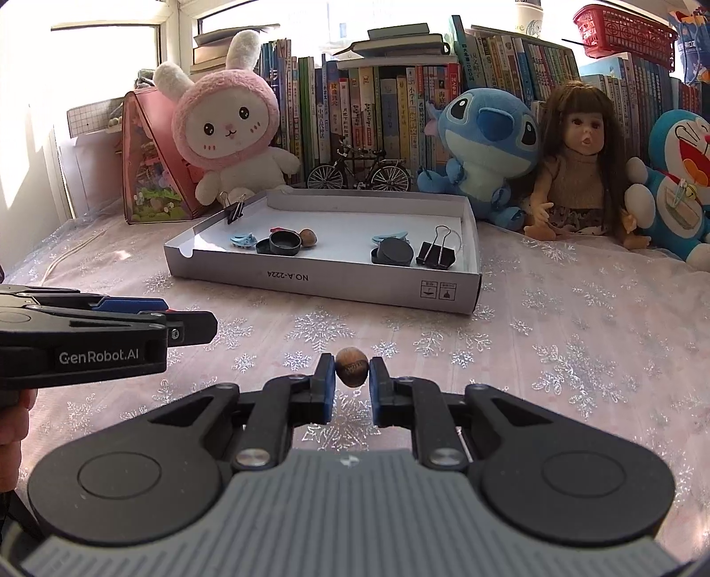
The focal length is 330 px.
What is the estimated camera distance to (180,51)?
2.282 ft

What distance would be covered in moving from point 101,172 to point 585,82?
1.012 m

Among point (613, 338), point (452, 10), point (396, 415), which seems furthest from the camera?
point (452, 10)

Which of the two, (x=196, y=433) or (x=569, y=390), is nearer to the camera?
(x=196, y=433)

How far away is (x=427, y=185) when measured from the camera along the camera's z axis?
1.387 ft

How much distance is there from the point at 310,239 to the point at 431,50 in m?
0.388

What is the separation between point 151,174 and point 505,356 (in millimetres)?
586

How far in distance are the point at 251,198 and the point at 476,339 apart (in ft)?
1.208

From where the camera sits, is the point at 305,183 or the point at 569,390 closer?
the point at 569,390

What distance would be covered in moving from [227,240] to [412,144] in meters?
0.355

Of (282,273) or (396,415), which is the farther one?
(282,273)

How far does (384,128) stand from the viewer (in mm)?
549

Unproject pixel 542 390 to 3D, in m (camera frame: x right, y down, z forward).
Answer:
(0.119, 0.067, 0.173)

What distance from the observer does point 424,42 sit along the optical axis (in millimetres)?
414

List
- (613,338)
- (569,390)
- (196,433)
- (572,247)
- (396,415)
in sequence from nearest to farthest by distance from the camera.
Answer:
(196,433) → (396,415) → (569,390) → (613,338) → (572,247)

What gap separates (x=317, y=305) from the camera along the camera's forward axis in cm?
26.3

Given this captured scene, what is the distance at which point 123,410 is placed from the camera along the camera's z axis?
16.6 cm

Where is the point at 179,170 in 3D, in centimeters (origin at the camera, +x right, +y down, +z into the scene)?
(-28.3, -18.4, 47.2)

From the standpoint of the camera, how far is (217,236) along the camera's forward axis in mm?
383

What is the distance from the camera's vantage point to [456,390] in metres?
0.183

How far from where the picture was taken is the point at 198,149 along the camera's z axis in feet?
1.369

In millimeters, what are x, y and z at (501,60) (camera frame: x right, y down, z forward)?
(260, -383, 433)

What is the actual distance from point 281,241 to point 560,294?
28.8cm
